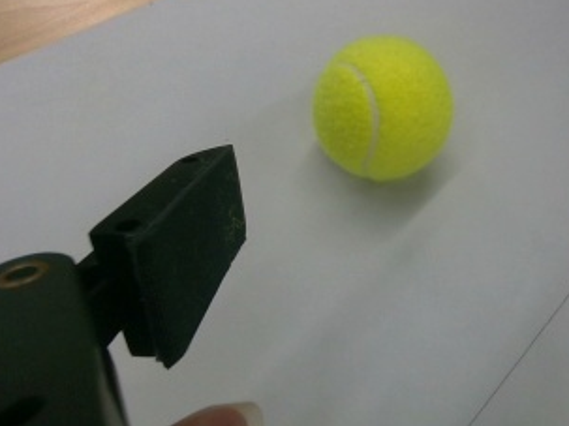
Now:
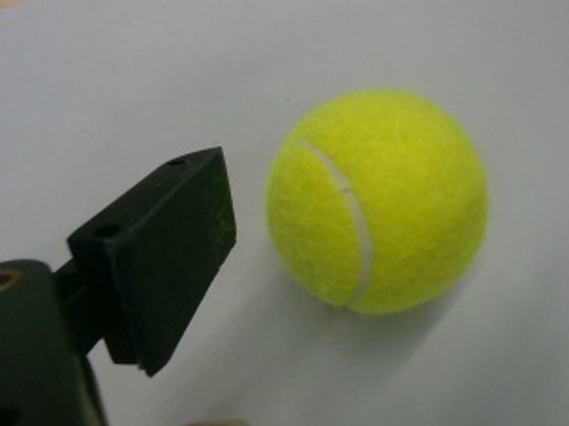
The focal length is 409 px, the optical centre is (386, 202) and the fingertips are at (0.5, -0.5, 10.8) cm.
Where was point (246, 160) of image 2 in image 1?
[284, 112]
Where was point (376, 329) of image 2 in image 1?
[385, 194]
